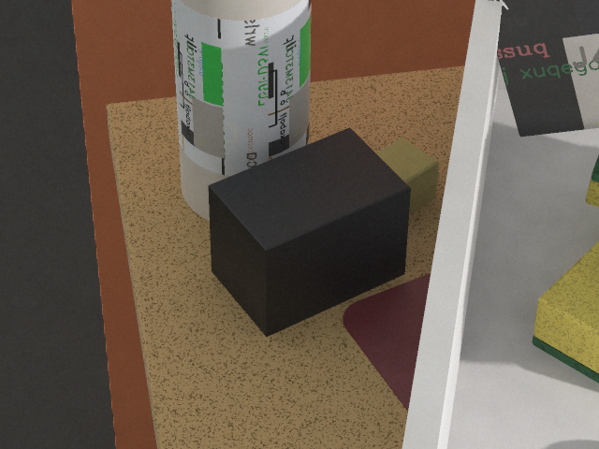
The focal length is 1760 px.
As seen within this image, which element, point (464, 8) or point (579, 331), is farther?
point (464, 8)

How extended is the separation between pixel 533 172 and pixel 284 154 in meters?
0.173

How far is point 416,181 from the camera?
1.016 m

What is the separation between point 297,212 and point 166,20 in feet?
1.324

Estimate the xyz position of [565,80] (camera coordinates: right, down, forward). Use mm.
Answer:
(141, -76, 930)

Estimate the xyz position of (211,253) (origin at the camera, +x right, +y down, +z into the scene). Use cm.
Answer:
(-5.0, 1.6, 98.5)

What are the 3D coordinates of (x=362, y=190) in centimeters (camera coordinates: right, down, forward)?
(3.4, -1.8, 94.7)

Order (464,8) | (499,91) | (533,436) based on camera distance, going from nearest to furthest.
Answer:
(533,436), (499,91), (464,8)

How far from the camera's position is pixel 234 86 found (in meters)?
0.950

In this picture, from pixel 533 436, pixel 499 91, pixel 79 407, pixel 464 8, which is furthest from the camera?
pixel 79 407

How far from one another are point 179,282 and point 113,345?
0.550m

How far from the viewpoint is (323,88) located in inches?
43.96

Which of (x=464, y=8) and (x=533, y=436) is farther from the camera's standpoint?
(x=464, y=8)

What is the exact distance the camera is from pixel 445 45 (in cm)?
136.2

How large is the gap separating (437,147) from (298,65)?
0.491 feet

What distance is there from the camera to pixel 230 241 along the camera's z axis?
3.125 ft

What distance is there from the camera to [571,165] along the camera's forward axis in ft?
3.481

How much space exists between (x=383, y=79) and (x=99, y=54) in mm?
276

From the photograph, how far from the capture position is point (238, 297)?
97.5 centimetres

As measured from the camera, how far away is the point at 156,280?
992 millimetres

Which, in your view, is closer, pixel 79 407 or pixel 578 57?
pixel 578 57

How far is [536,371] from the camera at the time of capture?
3.084 ft
